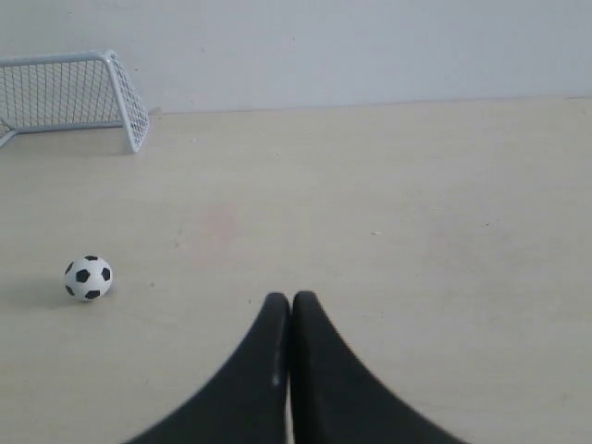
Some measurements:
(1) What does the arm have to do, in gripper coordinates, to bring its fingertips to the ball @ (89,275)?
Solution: left 6.1 in, down 4.1 in and forward 8.4 in
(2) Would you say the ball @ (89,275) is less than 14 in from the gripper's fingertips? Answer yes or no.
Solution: yes
